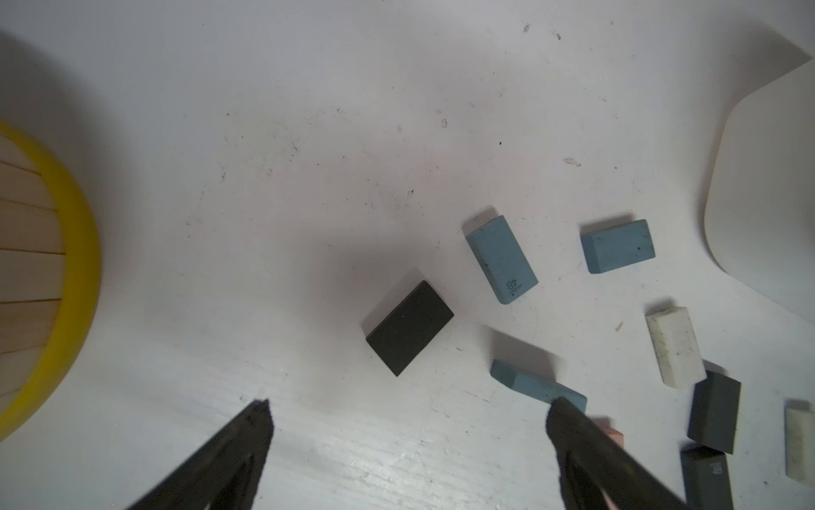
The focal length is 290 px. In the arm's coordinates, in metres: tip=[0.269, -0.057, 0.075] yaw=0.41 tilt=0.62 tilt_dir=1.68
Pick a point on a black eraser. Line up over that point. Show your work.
Black eraser: pixel (417, 319)
Where the gripper would land: (383, 364)
Gap right in the image ~ 0.019 m
Gap up in the image ~ 0.021 m
Image right, in the arm's axes = (cos(yaw), sin(yaw)) = (cos(0.41), sin(0.41)) = (0.917, 0.399)
Image up, in the arm's axes = (-sin(yaw), cos(yaw)) = (-0.399, 0.917)
Move = gap right * image right + gap up * image up = 0.019 * (0.917, 0.399) + 0.021 * (-0.399, 0.917) = (0.009, 0.027) m
Goal = tip + move = (0.269, -0.057) + (0.009, 0.027) = (0.278, -0.030) m
Distance to move = sqrt(0.009**2 + 0.027**2) = 0.028 m
Already lined up (within 0.02 m)? 0.028 >= 0.02, so no
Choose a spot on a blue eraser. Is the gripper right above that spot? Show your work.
Blue eraser: pixel (502, 261)
Where the gripper would land: (383, 364)
Gap right in the image ~ 0.069 m
Gap up in the image ~ 0.052 m
Image right, in the arm's axes = (cos(yaw), sin(yaw)) = (cos(0.41), sin(0.41)) = (0.917, 0.399)
Image up, in the arm's axes = (-sin(yaw), cos(yaw)) = (-0.399, 0.917)
Move = gap right * image right + gap up * image up = 0.069 * (0.917, 0.399) + 0.052 * (-0.399, 0.917) = (0.043, 0.075) m
Goal = tip + move = (0.269, -0.057) + (0.043, 0.075) = (0.312, 0.018) m
Distance to move = sqrt(0.043**2 + 0.075**2) = 0.086 m
Lined up (within 0.02 m)? 0.086 >= 0.02, so no
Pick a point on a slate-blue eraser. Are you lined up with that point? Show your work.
Slate-blue eraser: pixel (536, 386)
Where the gripper would land: (383, 364)
Gap right in the image ~ 0.077 m
Gap up in the image ~ -0.011 m
Image right, in the arm's axes = (cos(yaw), sin(yaw)) = (cos(0.41), sin(0.41)) = (0.917, 0.399)
Image up, in the arm's axes = (-sin(yaw), cos(yaw)) = (-0.399, 0.917)
Move = gap right * image right + gap up * image up = 0.077 * (0.917, 0.399) + (-0.011) * (-0.399, 0.917) = (0.075, 0.021) m
Goal = tip + move = (0.269, -0.057) + (0.075, 0.021) = (0.344, -0.036) m
Distance to move = sqrt(0.075**2 + 0.021**2) = 0.078 m
Lined up (within 0.02 m)? 0.078 >= 0.02, so no
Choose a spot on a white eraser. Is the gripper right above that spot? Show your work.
White eraser: pixel (672, 335)
Where the gripper would land: (383, 364)
Gap right in the image ~ 0.186 m
Gap up in the image ~ 0.009 m
Image right, in the arm's axes = (cos(yaw), sin(yaw)) = (cos(0.41), sin(0.41)) = (0.917, 0.399)
Image up, in the arm's axes = (-sin(yaw), cos(yaw)) = (-0.399, 0.917)
Move = gap right * image right + gap up * image up = 0.186 * (0.917, 0.399) + 0.009 * (-0.399, 0.917) = (0.167, 0.082) m
Goal = tip + move = (0.269, -0.057) + (0.167, 0.082) = (0.436, 0.025) m
Distance to move = sqrt(0.167**2 + 0.082**2) = 0.186 m
Lined up (within 0.02 m)? 0.186 >= 0.02, so no
